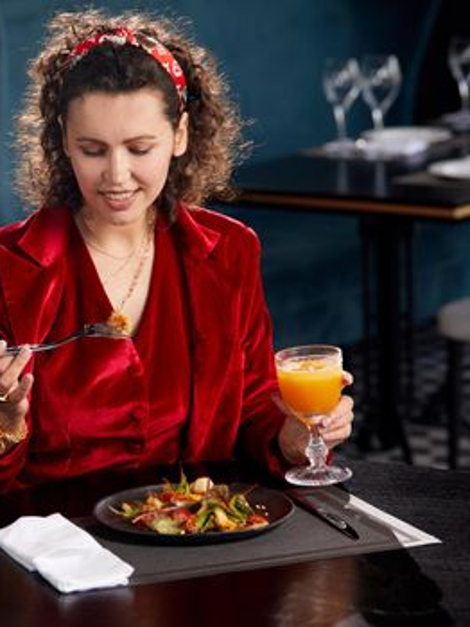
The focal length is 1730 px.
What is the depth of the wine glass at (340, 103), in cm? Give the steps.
Edges: (341, 59), (341, 142)
Actual size ~ 23.6 cm
Size in pixels = 142 - 59 = 83 px
Distance = focal length * actual size / size in pixels = 1730 * 23.6 / 83 = 491.9 cm
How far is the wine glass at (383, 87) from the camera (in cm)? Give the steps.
Edges: (376, 54), (381, 129)
Actual size ~ 21.2 cm
Size in pixels = sqrt((381 - 376)**2 + (129 - 54)**2) = 75 px
Distance = focal length * actual size / size in pixels = 1730 * 21.2 / 75 = 489.0 cm
